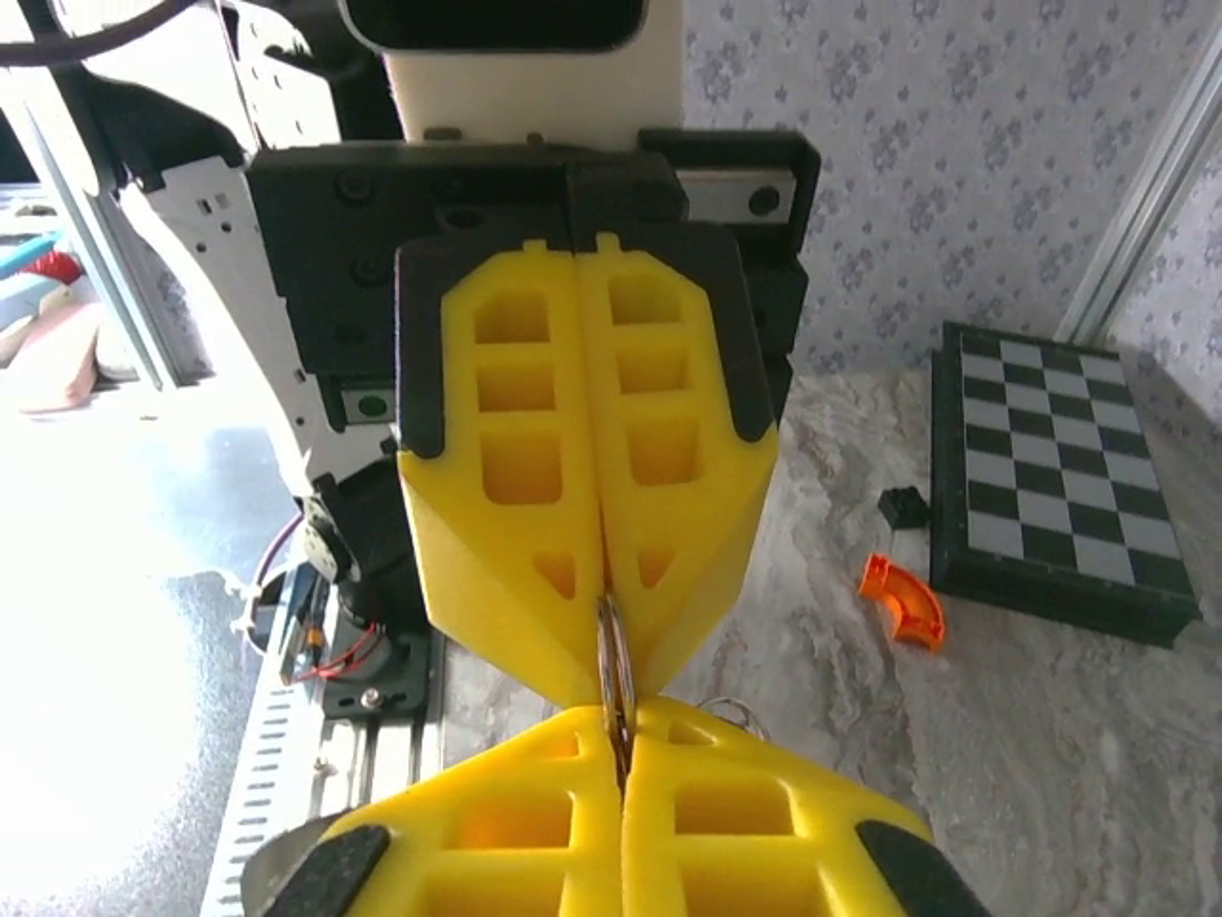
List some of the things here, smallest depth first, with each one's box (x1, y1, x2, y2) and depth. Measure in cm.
- orange curved pipe: [859, 554, 945, 651], 56.1 cm
- black and white chessboard: [930, 325, 1199, 646], 62.0 cm
- small black block: [878, 487, 930, 529], 64.4 cm

